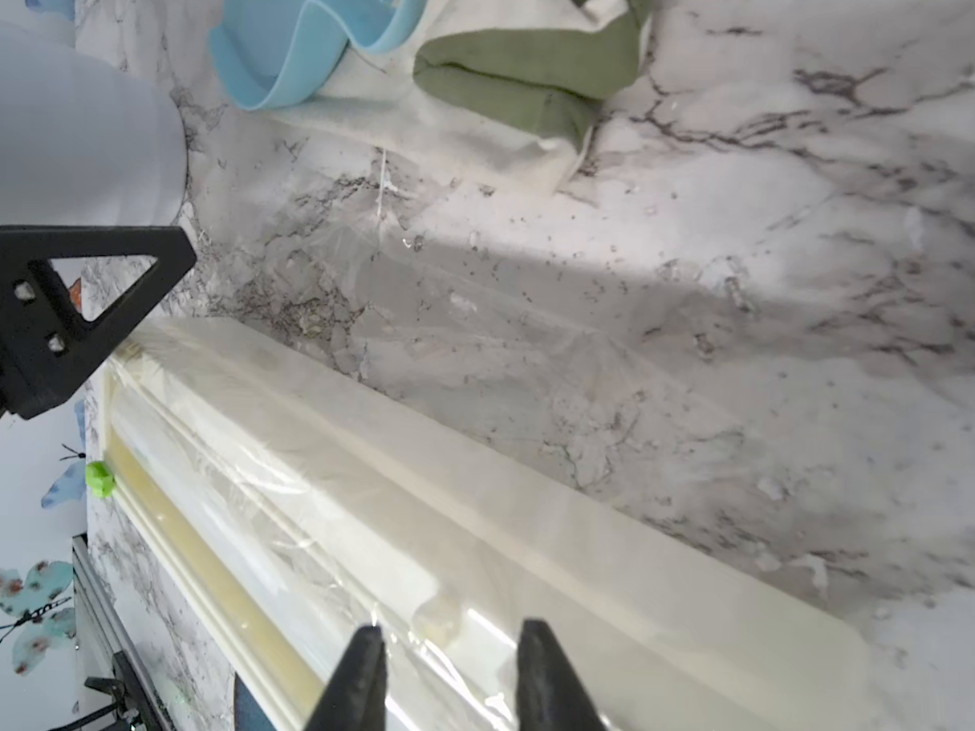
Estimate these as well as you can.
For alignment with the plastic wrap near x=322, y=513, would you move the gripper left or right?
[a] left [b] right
[a]

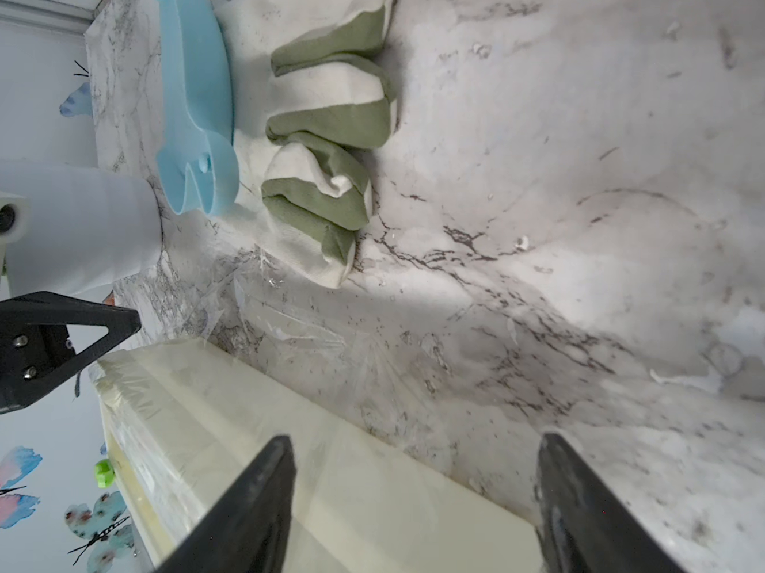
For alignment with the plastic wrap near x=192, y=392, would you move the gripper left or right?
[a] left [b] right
[a]

